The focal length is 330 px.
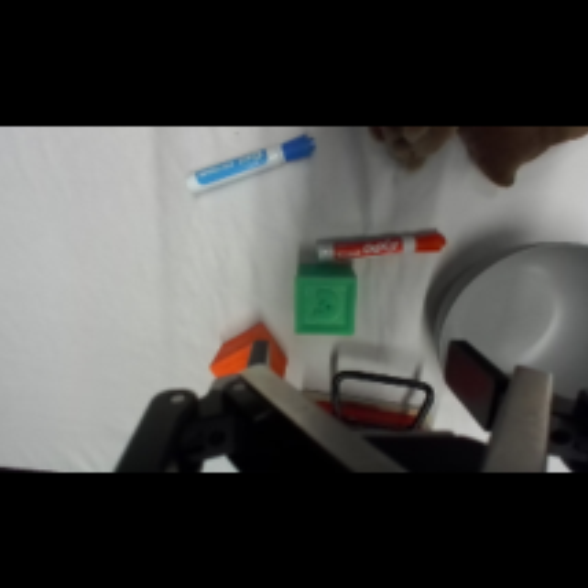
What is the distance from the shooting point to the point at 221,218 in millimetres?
340

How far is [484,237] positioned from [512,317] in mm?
90

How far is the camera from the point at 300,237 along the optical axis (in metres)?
0.340

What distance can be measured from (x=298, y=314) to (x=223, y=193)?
0.464 feet

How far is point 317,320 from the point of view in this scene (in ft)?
1.025

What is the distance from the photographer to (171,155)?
0.325 metres

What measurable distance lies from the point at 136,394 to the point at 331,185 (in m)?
0.338

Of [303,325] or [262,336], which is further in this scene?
[262,336]

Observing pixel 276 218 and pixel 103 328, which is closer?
pixel 276 218

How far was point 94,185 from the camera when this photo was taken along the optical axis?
0.337 meters

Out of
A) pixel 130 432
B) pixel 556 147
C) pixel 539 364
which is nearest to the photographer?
pixel 556 147

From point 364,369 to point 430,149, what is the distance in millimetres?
231

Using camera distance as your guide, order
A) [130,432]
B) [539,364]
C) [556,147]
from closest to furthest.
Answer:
[556,147]
[539,364]
[130,432]

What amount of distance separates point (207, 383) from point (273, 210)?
219mm

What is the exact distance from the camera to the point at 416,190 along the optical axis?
0.321m

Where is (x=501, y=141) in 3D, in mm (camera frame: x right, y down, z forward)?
(165, -122, 270)

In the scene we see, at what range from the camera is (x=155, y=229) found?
0.347 meters

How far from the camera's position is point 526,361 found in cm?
35.5

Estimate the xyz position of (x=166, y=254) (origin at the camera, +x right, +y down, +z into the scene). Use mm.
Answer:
(-136, -42, 354)

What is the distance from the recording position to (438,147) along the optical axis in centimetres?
27.4

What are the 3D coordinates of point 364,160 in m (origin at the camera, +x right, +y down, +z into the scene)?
(0.066, -0.125, 0.316)

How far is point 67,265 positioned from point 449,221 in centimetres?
40.3

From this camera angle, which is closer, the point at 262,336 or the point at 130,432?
the point at 262,336
